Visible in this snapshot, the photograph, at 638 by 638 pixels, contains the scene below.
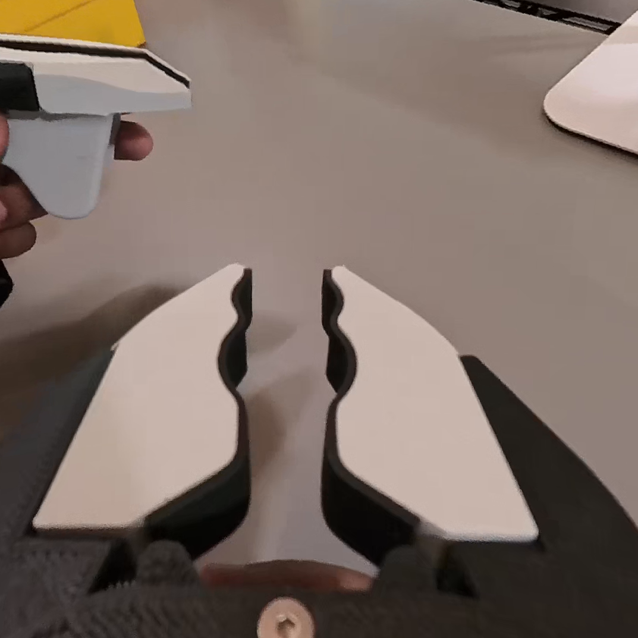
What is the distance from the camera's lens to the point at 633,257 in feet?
0.792

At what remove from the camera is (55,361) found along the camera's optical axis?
245 mm

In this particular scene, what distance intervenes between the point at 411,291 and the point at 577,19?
290 mm

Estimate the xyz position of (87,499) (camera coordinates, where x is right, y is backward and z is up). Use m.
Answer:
(-0.033, -0.067, -0.025)

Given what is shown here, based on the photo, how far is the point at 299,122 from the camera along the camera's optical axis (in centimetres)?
33.3

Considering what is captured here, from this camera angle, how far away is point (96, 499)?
67 mm

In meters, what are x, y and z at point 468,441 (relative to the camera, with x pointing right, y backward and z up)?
(0.024, -0.080, -0.019)

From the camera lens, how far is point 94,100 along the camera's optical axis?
15.9cm

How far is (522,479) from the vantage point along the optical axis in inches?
2.95

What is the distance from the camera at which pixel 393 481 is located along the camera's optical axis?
7.3 cm

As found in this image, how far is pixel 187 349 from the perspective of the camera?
3.74 inches

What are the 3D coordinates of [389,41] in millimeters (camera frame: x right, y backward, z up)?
(54, -377, 224)

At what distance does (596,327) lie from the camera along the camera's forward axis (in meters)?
0.223
